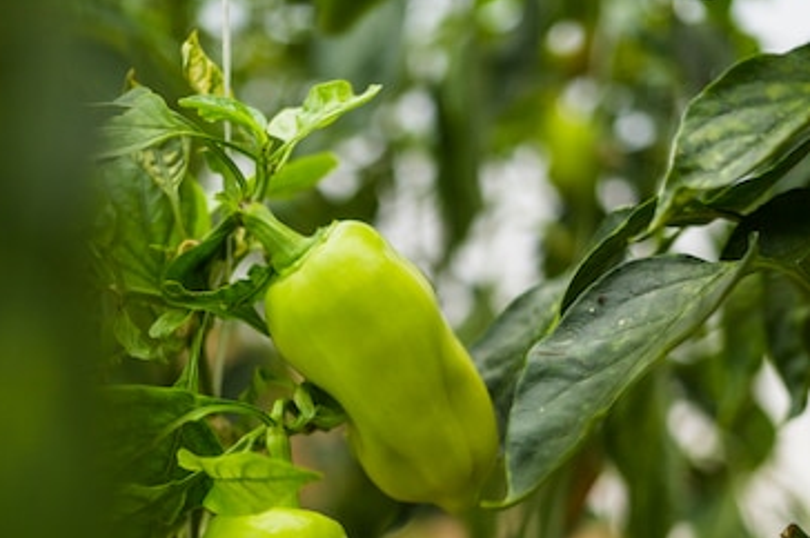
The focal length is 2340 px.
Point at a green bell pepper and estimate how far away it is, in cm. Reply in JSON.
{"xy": [381, 359], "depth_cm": 80.1}
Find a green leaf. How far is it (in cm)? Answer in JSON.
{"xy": [604, 356], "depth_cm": 76.9}
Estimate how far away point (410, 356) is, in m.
0.804
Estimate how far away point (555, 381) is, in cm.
76.5
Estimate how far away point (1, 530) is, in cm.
41.7
